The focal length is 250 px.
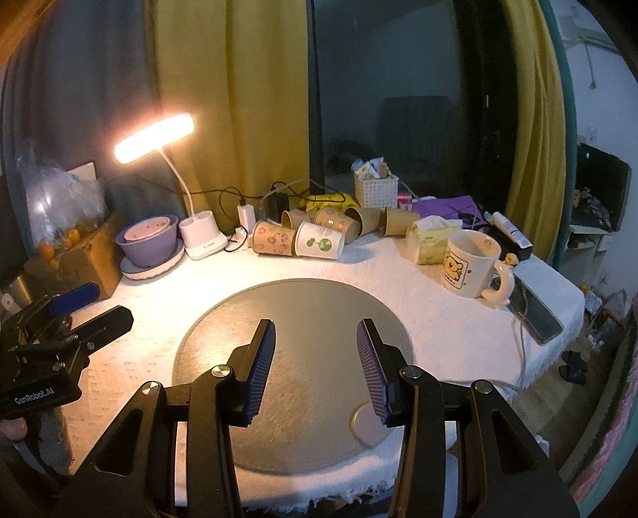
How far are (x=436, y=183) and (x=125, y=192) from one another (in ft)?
3.736

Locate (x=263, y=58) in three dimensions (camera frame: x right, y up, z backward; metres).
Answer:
(-0.114, 0.434, -0.387)

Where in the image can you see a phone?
(536, 313)

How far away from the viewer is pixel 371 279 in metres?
0.418

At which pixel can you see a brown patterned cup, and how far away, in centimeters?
(273, 243), 48.0 centimeters

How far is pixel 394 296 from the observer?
1.239 ft

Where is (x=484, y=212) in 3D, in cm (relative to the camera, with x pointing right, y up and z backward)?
(45.1, 12.8, -53.8)

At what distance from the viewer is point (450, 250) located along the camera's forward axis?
1.150 feet

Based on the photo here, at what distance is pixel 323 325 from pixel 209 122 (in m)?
0.493

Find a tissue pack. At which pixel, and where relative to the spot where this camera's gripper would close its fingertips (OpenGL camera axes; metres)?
(433,239), offset (0.217, 0.075, -0.292)

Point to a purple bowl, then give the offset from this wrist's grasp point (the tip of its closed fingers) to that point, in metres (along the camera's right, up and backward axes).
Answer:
[150,241], offset (-0.347, 0.075, -0.298)

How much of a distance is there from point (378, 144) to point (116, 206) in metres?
0.823

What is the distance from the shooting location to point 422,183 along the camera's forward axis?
916 mm

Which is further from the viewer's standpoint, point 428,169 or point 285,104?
point 428,169

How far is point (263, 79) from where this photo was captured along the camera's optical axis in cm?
42.0

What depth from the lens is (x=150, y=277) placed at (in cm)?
44.5

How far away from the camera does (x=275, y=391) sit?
0.797 ft

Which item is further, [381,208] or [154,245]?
[381,208]

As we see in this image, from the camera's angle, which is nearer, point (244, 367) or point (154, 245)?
point (244, 367)

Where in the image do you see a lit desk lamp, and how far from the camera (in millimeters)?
(197, 239), 535 millimeters

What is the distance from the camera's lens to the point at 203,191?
530 mm

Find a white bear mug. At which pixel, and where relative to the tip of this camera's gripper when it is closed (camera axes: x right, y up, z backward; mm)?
[470, 265], offset (233, 28, -192)

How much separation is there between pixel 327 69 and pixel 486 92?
0.713 metres
